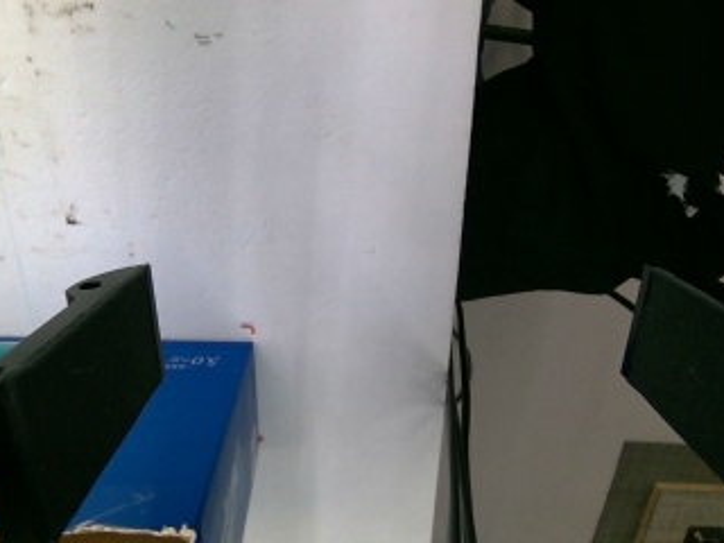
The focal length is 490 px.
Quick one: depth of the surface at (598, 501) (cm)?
112.0
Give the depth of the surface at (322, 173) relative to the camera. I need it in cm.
30.8
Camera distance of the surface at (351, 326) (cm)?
34.3
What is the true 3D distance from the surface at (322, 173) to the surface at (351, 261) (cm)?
6.1
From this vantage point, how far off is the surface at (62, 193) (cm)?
30.1
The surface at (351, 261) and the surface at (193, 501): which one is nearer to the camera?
surface at (193, 501)
